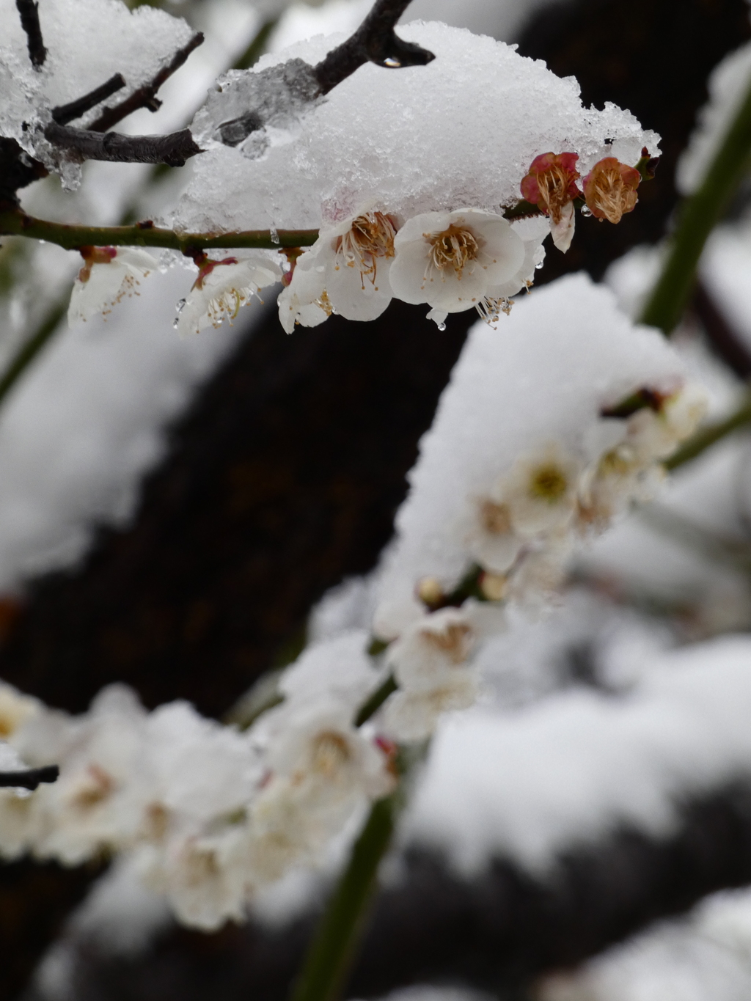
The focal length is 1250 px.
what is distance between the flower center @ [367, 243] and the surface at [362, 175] 1.3 cm
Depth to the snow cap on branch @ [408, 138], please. 20.7 cm
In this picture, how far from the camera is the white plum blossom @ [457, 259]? 21.1 cm
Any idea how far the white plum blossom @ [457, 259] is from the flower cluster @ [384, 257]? 1.3 cm
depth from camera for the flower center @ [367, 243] 21.5 cm
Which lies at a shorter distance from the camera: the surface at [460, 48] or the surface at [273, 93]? the surface at [273, 93]
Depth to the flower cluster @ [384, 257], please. 21.6 cm
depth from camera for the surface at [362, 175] 20.6 cm
